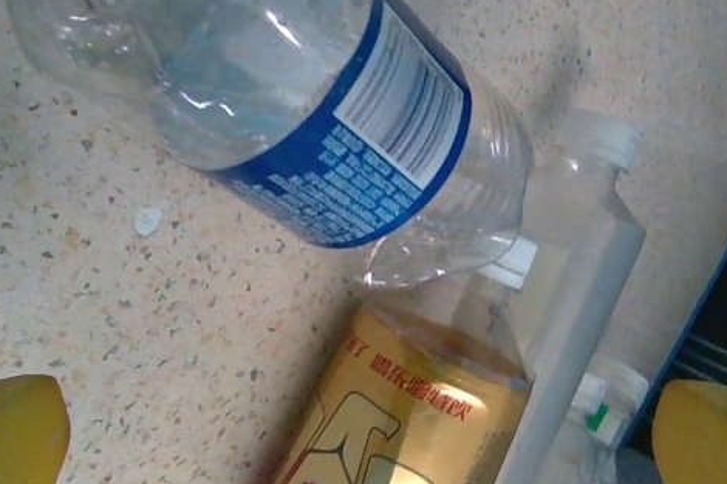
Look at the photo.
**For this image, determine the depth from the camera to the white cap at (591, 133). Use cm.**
The depth is 23.8 centimeters.

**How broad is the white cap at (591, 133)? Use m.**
Somewhere near 0.017 meters.

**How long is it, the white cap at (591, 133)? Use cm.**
It's about 2.8 centimeters long.

